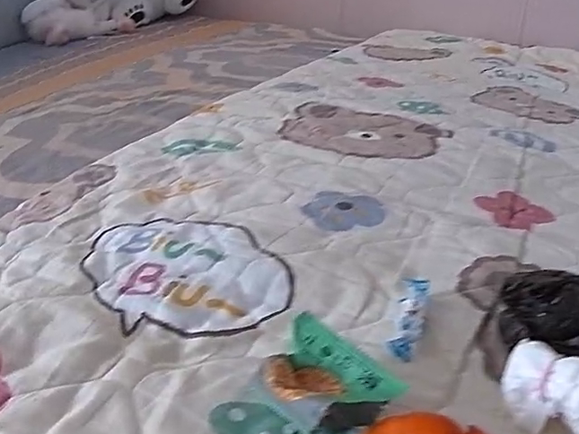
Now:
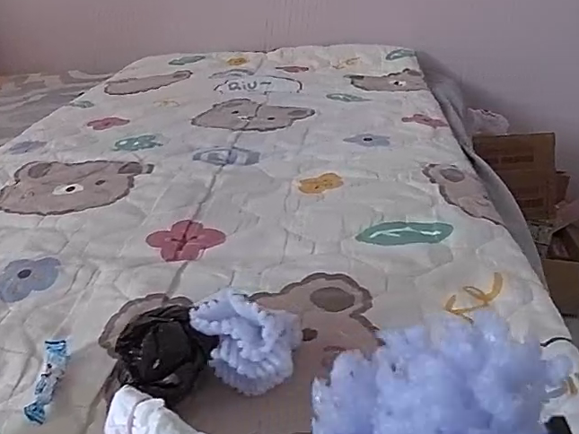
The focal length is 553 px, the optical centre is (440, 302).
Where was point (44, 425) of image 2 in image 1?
[410, 363]
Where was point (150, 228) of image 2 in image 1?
[473, 191]
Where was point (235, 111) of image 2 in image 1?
[512, 98]
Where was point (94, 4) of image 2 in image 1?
out of view
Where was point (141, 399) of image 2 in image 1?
[558, 356]
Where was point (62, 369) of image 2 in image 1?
[426, 310]
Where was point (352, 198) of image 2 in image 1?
out of view
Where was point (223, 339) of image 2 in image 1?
out of view
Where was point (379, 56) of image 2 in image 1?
out of view
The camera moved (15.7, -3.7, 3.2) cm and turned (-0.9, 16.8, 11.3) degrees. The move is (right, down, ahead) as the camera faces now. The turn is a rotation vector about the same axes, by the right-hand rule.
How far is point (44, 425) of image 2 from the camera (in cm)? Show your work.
In image 1: (410, 363)
Lens distortion: too large to triangulate
Estimated depth ≈ 29.8 cm
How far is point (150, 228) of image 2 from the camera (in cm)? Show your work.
In image 1: (473, 191)
Lens distortion: too large to triangulate
Estimated depth ≈ 54.7 cm
